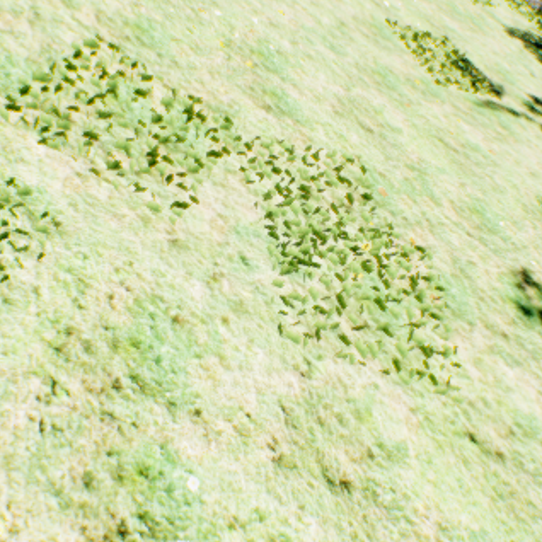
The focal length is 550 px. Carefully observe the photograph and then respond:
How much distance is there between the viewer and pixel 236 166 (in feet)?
14.9

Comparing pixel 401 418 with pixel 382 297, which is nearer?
pixel 401 418

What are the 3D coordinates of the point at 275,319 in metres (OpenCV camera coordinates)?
(0.03, 0.32, 3.74)

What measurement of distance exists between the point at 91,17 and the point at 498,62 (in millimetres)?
7863

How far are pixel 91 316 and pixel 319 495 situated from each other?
164 cm

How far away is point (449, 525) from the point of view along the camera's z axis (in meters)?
3.38

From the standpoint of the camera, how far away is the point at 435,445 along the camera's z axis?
3.71 m

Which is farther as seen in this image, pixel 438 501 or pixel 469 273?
pixel 469 273

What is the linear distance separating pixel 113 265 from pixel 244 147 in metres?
1.87

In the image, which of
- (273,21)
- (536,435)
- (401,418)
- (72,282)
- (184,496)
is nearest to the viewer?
(184,496)

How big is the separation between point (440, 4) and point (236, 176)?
27.5 ft

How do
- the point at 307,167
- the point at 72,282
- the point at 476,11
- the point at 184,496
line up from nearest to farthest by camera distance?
the point at 184,496 < the point at 72,282 < the point at 307,167 < the point at 476,11

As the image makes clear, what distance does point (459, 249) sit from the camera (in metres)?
5.34

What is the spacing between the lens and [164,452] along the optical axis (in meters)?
2.86

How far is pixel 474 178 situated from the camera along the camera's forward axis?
6468 mm

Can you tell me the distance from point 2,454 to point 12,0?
381cm

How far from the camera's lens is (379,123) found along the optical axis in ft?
20.4

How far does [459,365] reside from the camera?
4.24m

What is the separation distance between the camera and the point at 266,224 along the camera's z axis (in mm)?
4282

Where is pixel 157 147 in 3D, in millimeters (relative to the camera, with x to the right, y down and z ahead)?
(-874, -959, 4185)

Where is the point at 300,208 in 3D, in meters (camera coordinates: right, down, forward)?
(0.25, -0.52, 4.46)

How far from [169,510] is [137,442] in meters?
0.37

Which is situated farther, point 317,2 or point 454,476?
point 317,2
